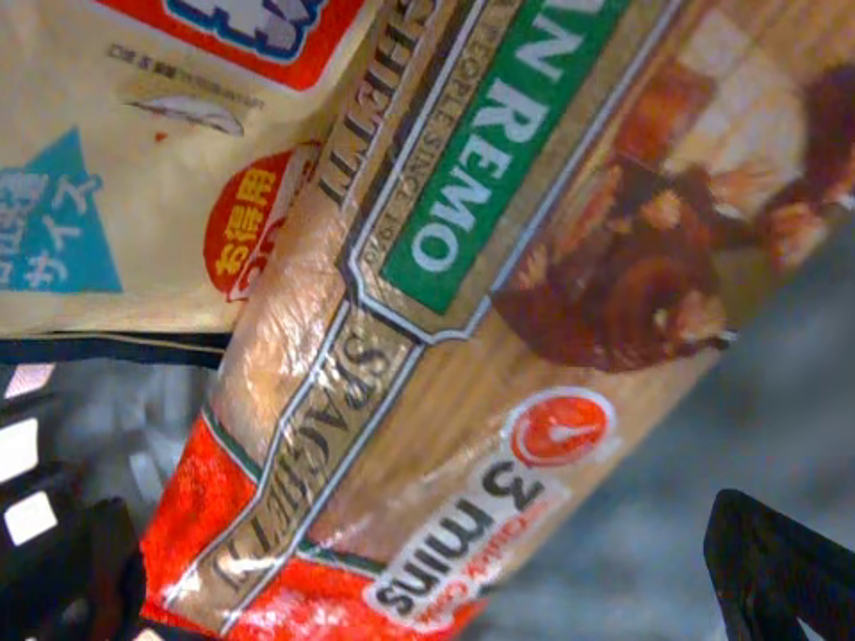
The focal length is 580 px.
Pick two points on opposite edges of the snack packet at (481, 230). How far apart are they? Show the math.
Real span ≈ 7.8 cm
Opposite edges: (346, 105), (670, 405)
Span in pixels = √((670 − 346)² + (405 − 105)²) = 442 px
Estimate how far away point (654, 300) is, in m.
0.095
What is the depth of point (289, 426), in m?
0.114
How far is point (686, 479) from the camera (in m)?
0.144
